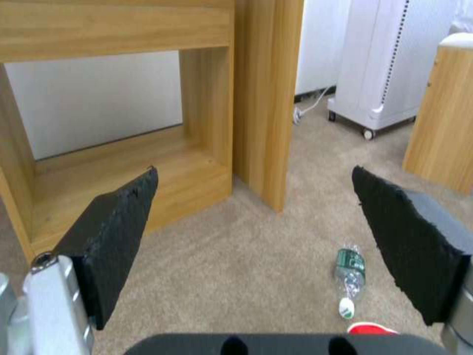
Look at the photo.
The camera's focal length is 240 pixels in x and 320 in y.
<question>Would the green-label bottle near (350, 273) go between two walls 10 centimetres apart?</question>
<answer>yes</answer>
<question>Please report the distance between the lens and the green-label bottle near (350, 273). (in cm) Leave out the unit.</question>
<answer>56.3</answer>
